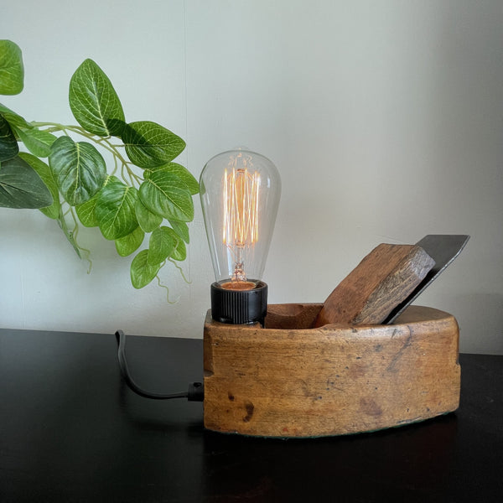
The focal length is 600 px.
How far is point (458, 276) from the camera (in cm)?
62.5
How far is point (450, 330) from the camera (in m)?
0.45
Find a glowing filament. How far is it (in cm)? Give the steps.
Position in the image: (240, 214)
Edge pixels: (238, 280), (241, 168)
Span in pixels = sqrt((241 - 238)^2 + (280 - 168)^2) = 112 px
True span: about 9.5 cm
Depth = focal length * true span / span in pixels = 600 * 9.5 / 112 = 50.9 cm
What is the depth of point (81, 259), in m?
0.68
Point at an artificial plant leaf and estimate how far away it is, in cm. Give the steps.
Position in the image: (95, 101)
Edge pixels: (80, 64), (111, 135)
Span in pixels = sqrt((111 - 80)^2 + (135 - 64)^2) = 77 px
True span: about 5.6 cm
Depth = focal length * true span / span in pixels = 600 * 5.6 / 77 = 43.6 cm
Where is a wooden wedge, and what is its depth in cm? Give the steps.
Position in the image: (376, 285)
Edge pixels: (313, 327), (425, 251)
Span in pixels = sqrt((425 - 313)^2 + (327 - 251)^2) = 135 px
True span: about 10.0 cm
Depth = focal length * true span / span in pixels = 600 * 10.0 / 135 = 44.4 cm
